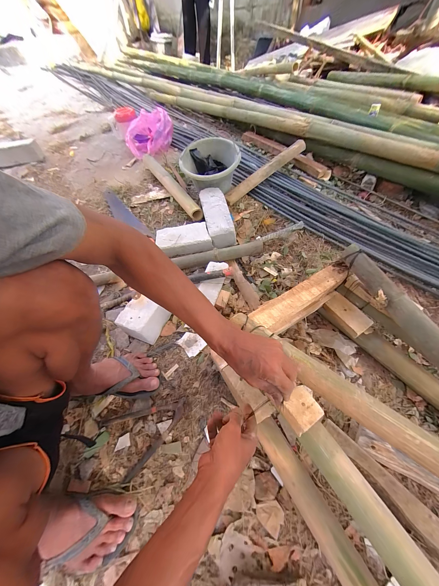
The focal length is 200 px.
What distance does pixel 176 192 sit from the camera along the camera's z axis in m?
0.945

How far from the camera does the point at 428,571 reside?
274 mm

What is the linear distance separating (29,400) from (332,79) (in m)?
2.109

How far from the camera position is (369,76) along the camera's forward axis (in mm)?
1235

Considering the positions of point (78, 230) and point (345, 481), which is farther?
point (345, 481)

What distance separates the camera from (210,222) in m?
0.781

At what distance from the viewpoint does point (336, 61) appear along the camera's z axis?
1287mm

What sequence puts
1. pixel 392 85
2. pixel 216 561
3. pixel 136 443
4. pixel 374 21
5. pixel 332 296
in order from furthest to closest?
pixel 374 21 → pixel 392 85 → pixel 332 296 → pixel 136 443 → pixel 216 561

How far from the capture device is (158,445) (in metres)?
0.488

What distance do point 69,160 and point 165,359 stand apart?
1450mm

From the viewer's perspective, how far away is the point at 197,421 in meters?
0.516

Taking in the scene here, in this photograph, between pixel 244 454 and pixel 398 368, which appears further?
pixel 398 368

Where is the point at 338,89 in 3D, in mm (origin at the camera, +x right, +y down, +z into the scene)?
(718, -1223, 1203)

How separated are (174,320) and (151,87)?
231.5 centimetres

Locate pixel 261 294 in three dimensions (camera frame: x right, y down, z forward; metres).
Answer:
(0.144, 0.006, 0.682)

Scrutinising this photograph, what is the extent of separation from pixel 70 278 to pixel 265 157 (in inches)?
47.89

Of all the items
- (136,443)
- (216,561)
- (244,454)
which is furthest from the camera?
(136,443)

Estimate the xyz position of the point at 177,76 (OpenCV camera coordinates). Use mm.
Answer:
(-364, -1873, 1735)

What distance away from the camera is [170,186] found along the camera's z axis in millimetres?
977

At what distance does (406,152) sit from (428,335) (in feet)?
2.741

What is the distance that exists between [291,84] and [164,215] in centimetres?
150.4

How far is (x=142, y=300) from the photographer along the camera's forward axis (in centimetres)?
60.1

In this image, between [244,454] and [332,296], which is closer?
[244,454]
